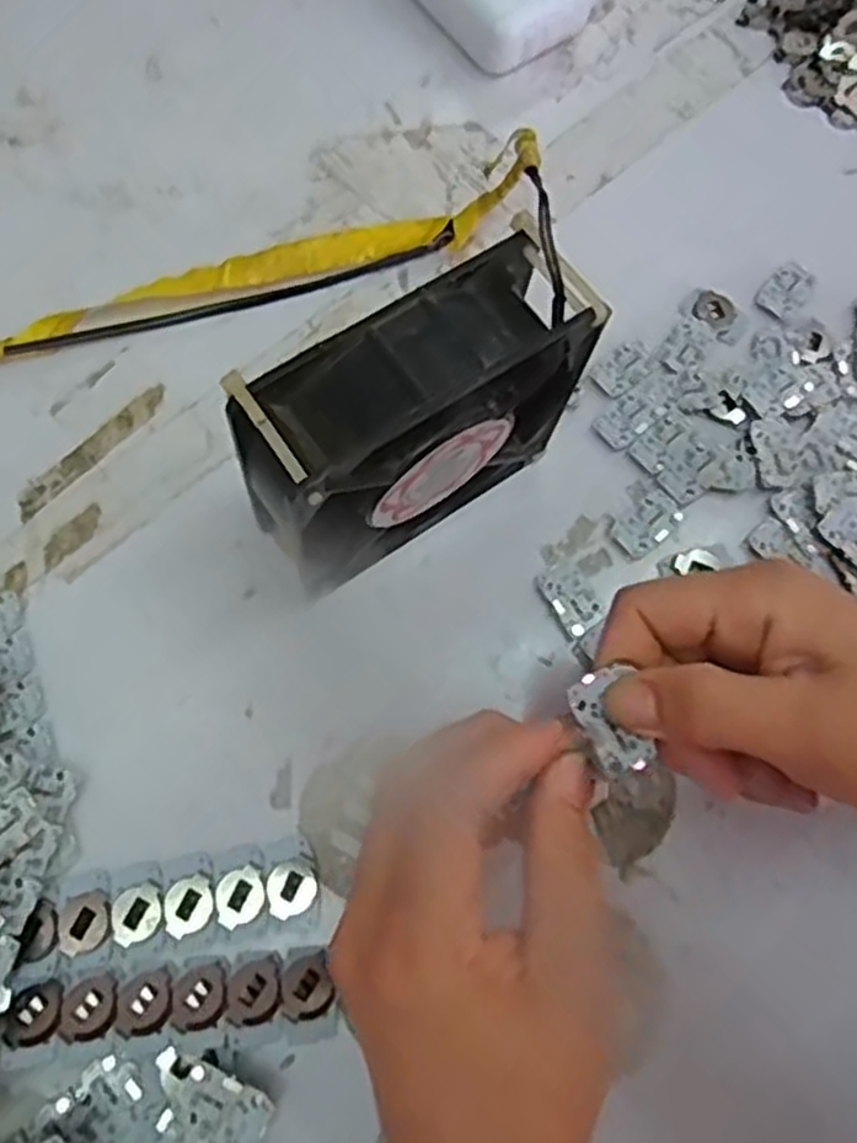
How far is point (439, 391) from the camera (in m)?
0.299
